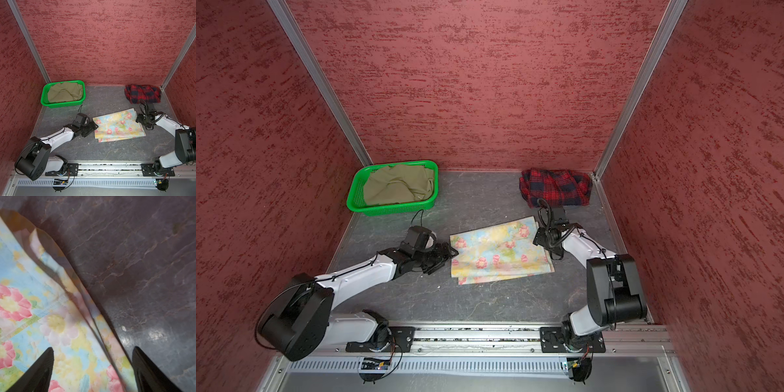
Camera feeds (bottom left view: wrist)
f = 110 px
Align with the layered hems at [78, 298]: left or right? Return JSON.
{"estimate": "left"}

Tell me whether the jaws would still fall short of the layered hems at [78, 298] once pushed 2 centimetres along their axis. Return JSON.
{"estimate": true}

